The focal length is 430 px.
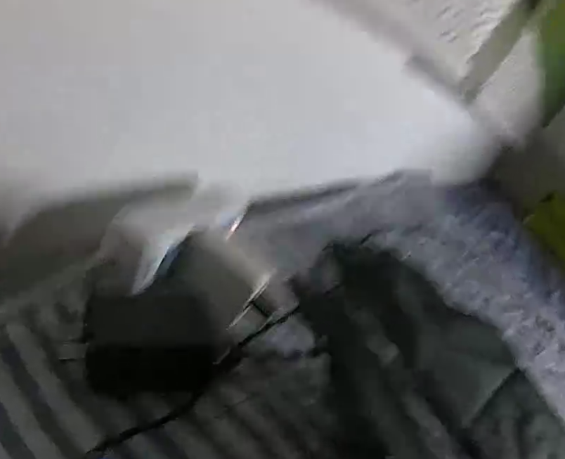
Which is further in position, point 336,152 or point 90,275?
point 336,152

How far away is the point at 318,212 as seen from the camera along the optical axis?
49.5 cm

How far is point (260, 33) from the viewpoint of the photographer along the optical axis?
0.297 metres

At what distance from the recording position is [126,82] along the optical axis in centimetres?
24.3

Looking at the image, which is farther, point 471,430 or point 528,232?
point 528,232

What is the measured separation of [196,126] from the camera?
0.316 metres

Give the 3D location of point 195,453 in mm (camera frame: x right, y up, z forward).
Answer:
(-44, -114, 198)

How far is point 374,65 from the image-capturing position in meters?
0.439

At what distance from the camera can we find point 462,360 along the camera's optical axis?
1.344ft

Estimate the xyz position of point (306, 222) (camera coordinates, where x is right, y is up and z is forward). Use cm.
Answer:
(2.5, 0.8, 46.2)

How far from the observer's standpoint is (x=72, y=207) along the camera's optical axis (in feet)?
0.877

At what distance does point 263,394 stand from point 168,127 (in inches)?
7.61

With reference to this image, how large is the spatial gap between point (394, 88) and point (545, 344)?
471 millimetres

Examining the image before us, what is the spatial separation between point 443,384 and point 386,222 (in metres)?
0.265

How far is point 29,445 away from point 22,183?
150 mm

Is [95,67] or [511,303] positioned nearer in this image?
[95,67]

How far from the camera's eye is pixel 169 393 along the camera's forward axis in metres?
0.221

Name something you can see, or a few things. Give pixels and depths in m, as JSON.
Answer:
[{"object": "pants", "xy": [391, 340], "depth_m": 0.370}, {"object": "black adapter", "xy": [145, 347], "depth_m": 0.202}, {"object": "white power strip", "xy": [172, 242], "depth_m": 0.267}]
